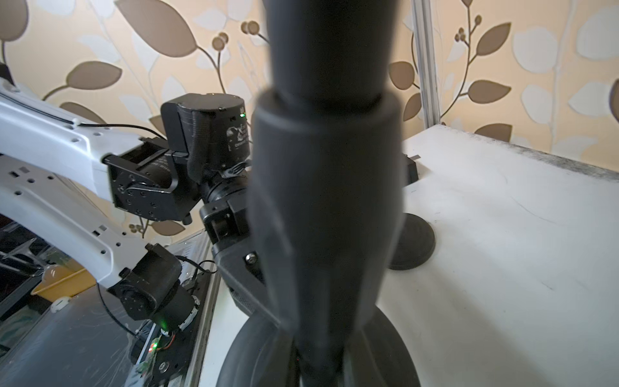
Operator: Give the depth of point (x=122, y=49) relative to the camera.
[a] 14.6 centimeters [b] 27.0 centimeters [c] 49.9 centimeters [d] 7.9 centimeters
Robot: [c] 49.9 centimeters
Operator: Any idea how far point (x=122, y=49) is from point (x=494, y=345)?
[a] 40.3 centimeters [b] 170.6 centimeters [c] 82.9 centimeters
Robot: [c] 82.9 centimeters
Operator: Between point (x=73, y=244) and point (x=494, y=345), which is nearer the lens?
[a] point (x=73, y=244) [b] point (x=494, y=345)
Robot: [b] point (x=494, y=345)
